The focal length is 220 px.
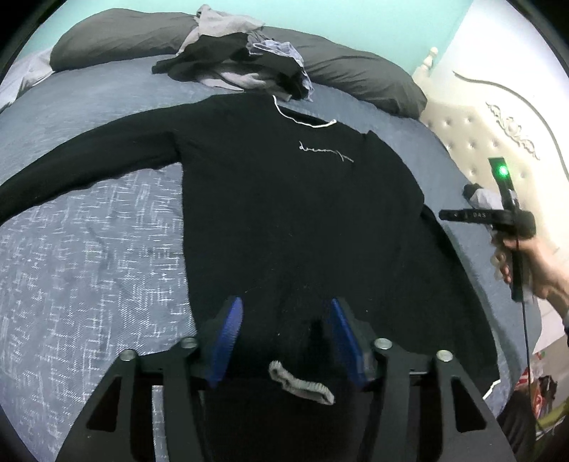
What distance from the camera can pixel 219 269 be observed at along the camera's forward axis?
0.532 feet

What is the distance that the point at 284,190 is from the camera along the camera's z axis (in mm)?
230

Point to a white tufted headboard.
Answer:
[490, 141]

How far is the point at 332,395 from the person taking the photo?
126 millimetres

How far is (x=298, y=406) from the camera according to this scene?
0.398ft

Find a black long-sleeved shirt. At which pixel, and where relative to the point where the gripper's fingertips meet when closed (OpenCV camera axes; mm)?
(292, 198), offset (7, -80, 98)

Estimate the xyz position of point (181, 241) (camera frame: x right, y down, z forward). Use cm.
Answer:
(-8.7, 0.0, 16.8)

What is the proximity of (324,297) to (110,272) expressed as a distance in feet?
0.584

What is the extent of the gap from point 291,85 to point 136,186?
0.473 meters

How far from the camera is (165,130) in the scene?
197mm

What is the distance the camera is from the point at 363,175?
32.1 centimetres

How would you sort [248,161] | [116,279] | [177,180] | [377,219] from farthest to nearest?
[377,219], [248,161], [177,180], [116,279]

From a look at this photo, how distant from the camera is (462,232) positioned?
39.8cm

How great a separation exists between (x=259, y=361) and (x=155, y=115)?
0.319 metres

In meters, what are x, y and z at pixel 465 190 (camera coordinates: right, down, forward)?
(0.635, -0.180, 0.565)

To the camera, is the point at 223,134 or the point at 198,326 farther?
the point at 223,134

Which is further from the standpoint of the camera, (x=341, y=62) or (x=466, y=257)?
(x=341, y=62)

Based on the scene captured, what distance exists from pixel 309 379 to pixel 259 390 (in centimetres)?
3.8

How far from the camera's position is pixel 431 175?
52.6 cm
